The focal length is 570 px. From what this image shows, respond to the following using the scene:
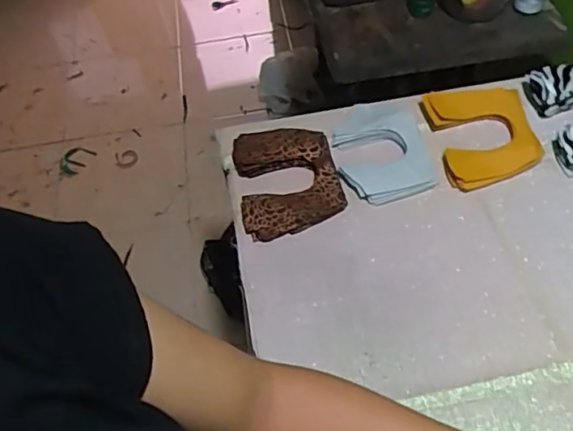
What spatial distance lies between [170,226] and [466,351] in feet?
4.14

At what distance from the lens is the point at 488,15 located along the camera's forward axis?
0.97 m

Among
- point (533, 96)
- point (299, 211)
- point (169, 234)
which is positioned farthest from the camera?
point (169, 234)

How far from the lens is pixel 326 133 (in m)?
0.82

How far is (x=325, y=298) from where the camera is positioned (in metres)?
0.68

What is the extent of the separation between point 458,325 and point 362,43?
0.52 metres

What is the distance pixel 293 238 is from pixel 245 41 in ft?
5.46

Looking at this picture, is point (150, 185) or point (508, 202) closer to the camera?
point (508, 202)

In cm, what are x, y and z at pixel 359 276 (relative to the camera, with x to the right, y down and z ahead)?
(8.9, 7.5, 70.1)

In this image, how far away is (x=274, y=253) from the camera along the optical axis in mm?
724

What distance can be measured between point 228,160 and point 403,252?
0.28 metres

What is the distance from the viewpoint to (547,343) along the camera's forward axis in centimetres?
63.1

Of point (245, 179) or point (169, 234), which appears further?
point (169, 234)

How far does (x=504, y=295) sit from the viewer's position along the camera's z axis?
67.1cm

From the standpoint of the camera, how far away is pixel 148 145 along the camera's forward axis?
6.359ft

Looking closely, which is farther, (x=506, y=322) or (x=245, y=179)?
(x=245, y=179)

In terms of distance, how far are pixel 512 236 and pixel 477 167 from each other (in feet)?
0.34

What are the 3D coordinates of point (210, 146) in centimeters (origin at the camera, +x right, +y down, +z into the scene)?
(-25.1, -22.7, 188.9)

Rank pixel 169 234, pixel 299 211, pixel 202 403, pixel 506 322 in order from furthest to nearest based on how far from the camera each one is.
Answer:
pixel 169 234, pixel 299 211, pixel 506 322, pixel 202 403

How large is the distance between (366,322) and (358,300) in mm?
28

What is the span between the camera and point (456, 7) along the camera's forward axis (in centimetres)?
95.7

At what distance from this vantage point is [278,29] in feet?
7.43

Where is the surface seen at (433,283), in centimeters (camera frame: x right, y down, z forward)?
(17.5, 8.1, 68.3)
